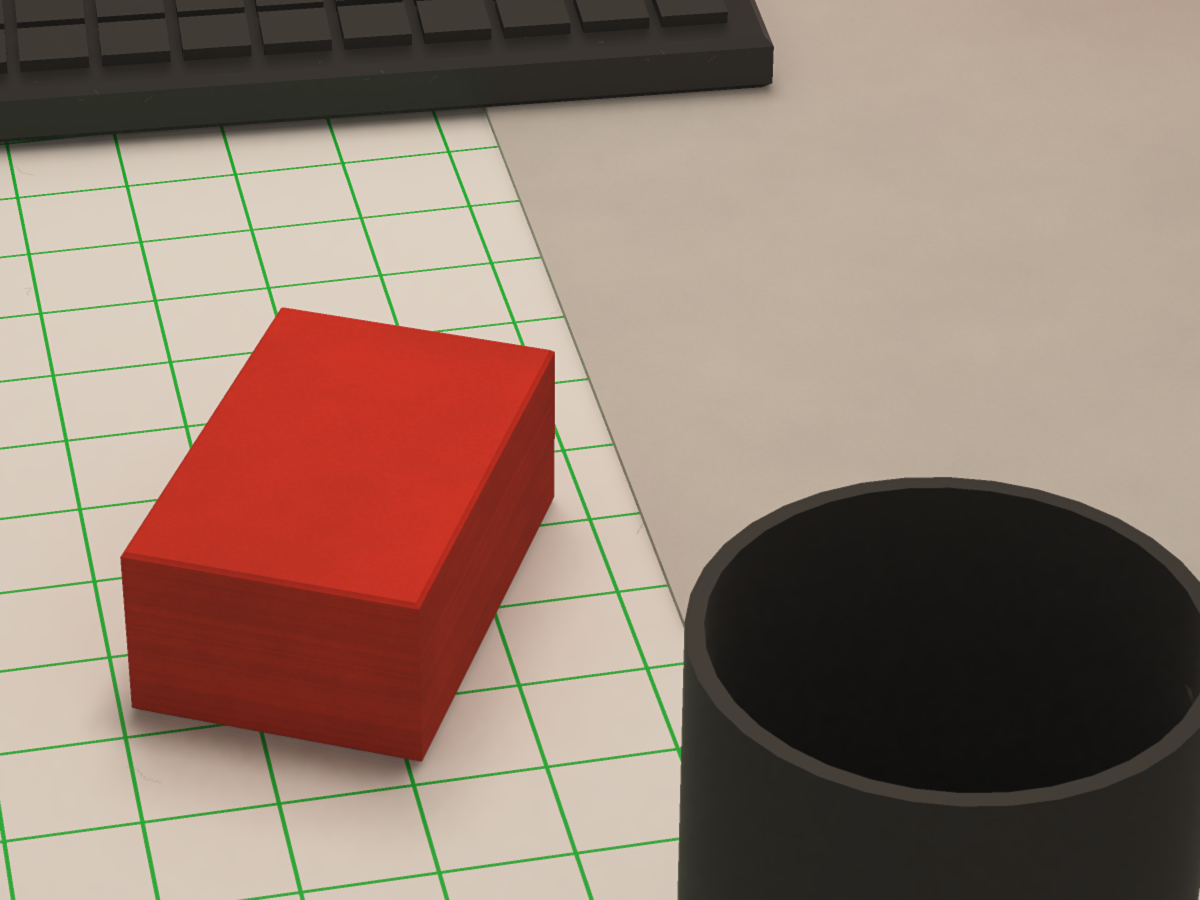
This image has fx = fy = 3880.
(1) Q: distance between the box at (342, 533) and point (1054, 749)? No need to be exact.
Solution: Looks like 15cm.
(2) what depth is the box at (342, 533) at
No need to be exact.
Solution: The box at (342, 533) sits about 72cm away.
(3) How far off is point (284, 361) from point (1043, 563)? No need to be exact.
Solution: About 20cm, straight-line.
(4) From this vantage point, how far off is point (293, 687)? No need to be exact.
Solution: The depth is 72cm.
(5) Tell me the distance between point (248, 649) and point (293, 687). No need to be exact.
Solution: It comes to 1cm.
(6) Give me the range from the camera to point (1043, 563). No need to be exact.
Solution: It's about 63cm away.
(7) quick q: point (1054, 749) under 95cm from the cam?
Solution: Yes.
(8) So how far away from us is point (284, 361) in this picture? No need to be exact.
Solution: Its depth is about 77cm.
